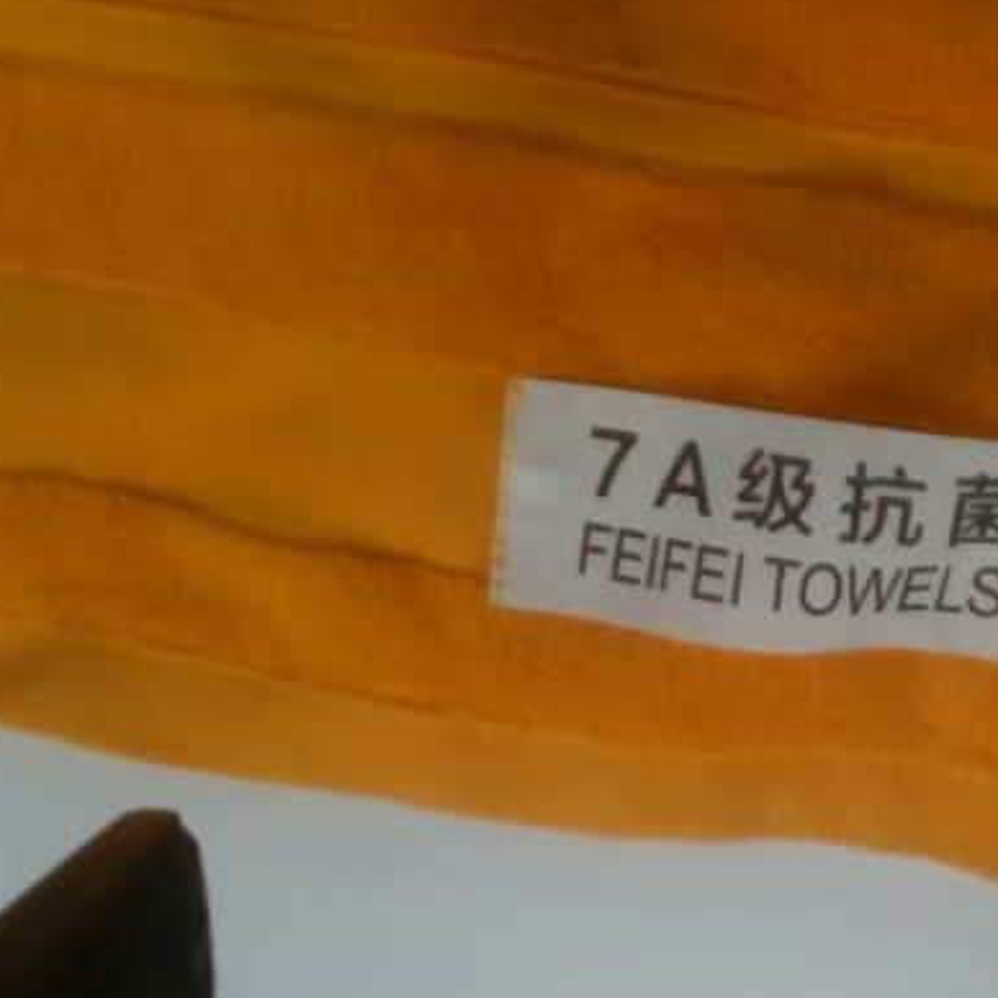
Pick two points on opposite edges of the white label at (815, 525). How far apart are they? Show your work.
True size ≈ 3.0 cm
Opposite edges: (799, 652), (829, 422)
Size in pixels = √((829 − 799)² + (652 − 422)²) = 232 px
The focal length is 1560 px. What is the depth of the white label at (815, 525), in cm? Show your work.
Distance from the camera = focal length × true size / size in pixels = 1560 × 3.0 / 232 = 20.2 cm
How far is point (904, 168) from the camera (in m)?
0.20
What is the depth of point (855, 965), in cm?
22.4
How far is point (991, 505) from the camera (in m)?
0.20
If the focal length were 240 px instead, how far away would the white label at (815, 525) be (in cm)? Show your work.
Distance from the camera = focal length × true size / size in pixels = 240 × 3.0 / 232 = 3.1 cm
